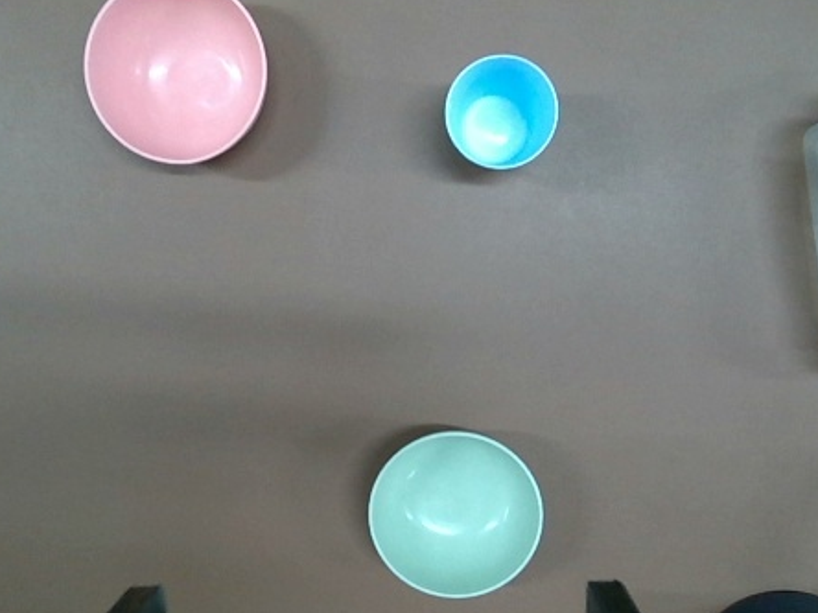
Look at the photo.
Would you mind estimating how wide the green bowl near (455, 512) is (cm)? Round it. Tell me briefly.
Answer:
About 13 cm.
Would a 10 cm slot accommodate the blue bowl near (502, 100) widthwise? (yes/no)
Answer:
yes
